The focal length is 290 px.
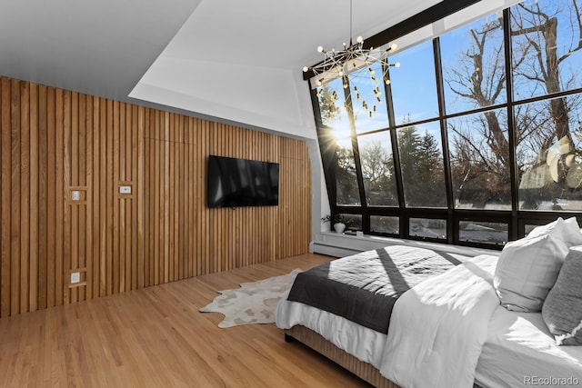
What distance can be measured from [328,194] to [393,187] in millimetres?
1508

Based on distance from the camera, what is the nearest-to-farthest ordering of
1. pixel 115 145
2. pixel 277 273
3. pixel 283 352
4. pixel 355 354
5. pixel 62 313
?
pixel 355 354 < pixel 283 352 < pixel 62 313 < pixel 115 145 < pixel 277 273

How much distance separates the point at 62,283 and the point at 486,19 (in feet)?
19.9

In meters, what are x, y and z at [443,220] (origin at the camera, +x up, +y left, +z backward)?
(-0.44, -2.54, -4.79)

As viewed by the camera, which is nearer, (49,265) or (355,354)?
(355,354)

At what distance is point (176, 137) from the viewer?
4211 mm

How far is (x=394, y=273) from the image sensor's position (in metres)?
2.36

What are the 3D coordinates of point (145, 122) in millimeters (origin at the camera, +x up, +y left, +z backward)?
(984, 1986, -3936)

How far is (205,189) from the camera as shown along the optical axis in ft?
15.0

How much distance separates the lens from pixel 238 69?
4.65 metres

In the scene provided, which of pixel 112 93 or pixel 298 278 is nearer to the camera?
pixel 298 278

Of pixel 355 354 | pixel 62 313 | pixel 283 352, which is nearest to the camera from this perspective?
pixel 355 354

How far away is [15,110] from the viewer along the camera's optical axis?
3.03 metres

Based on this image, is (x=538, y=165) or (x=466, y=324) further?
(x=538, y=165)

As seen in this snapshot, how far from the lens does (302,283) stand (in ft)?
7.88

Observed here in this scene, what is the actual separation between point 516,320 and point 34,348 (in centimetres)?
350

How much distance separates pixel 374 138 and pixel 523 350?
435cm

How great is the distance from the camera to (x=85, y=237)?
347 cm

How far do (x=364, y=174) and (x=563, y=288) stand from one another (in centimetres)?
427

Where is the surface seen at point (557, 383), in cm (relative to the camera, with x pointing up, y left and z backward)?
(-81, -113, -122)

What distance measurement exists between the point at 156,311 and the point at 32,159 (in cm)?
214

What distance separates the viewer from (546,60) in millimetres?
3426

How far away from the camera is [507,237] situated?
13.6 ft
